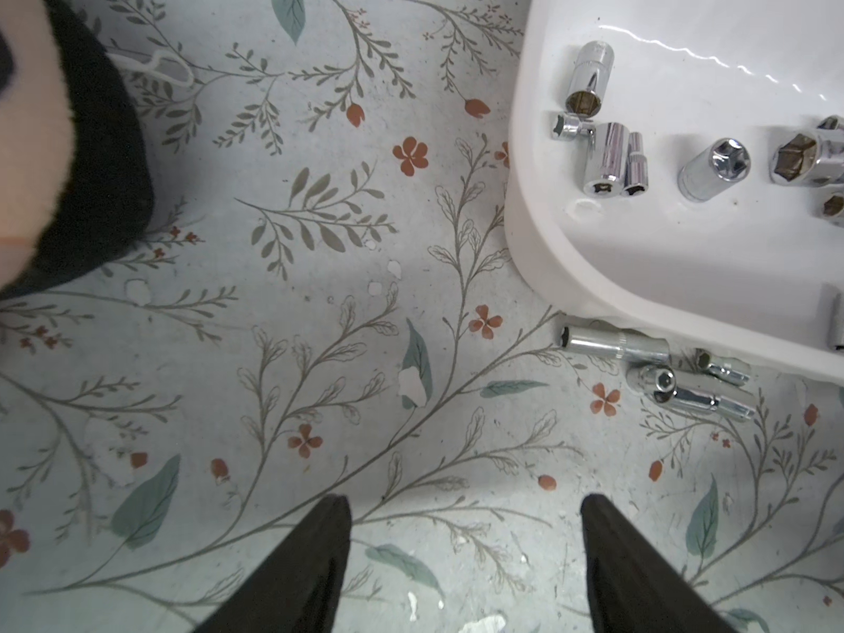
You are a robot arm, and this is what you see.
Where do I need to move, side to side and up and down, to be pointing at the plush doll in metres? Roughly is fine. 0.11 to the left / 0.08 up
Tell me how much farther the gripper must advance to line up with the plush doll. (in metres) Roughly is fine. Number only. 0.04
